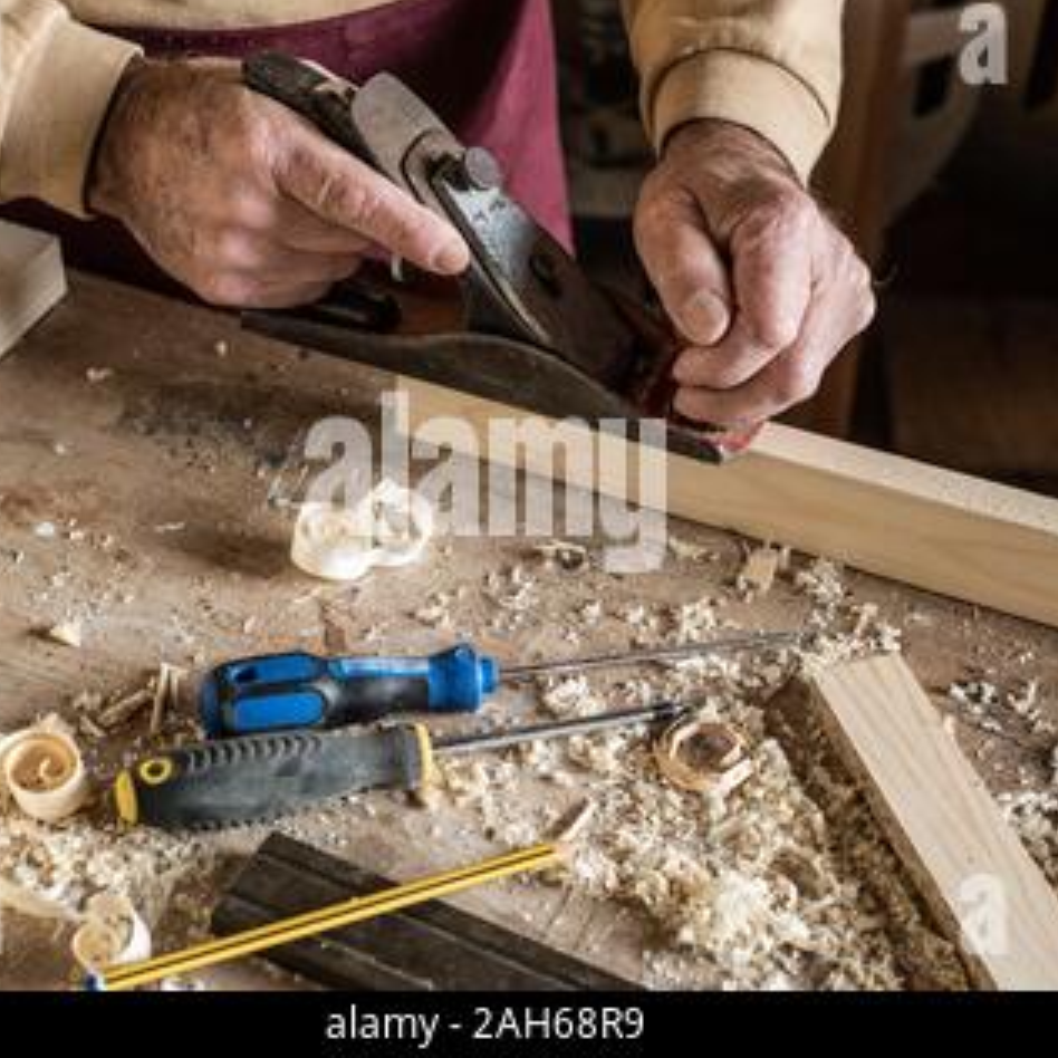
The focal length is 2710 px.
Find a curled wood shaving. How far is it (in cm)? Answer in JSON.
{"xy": [704, 754], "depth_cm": 94.9}
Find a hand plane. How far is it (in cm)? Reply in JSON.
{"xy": [500, 286], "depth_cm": 101.5}
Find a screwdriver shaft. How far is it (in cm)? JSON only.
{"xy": [657, 654], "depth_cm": 98.6}
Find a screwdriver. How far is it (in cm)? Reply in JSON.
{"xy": [393, 681], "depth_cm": 95.1}
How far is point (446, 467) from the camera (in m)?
1.068
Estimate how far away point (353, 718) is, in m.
0.952
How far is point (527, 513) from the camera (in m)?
1.049
